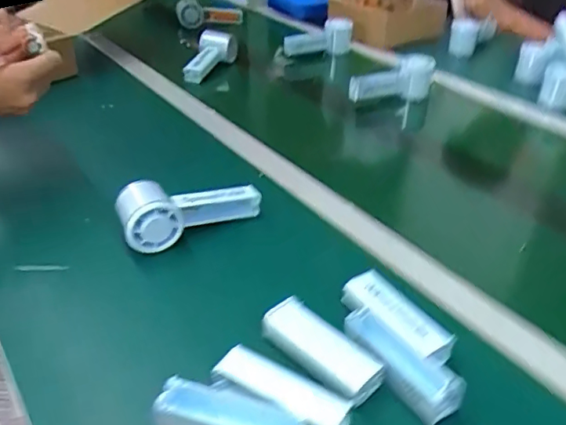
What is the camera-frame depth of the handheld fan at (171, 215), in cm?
57.1
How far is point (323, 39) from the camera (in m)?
1.068
